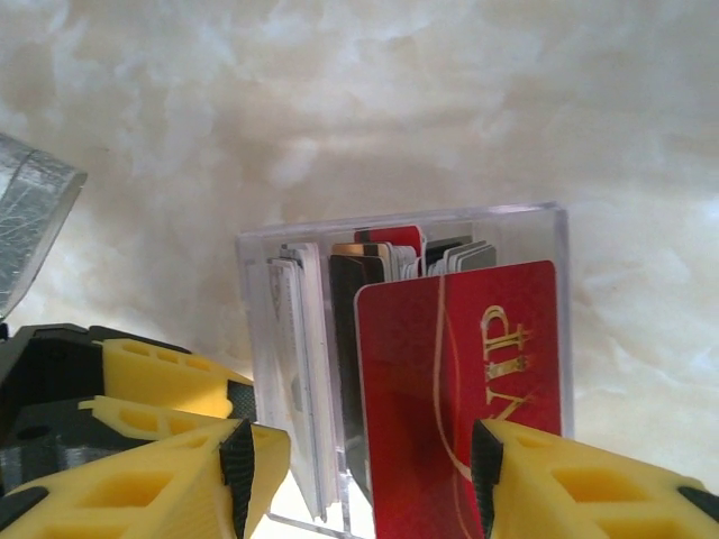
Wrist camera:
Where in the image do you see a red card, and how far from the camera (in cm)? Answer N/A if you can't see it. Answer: column 461, row 382, 10.5 cm
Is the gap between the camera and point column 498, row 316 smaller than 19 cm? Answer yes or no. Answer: Yes.
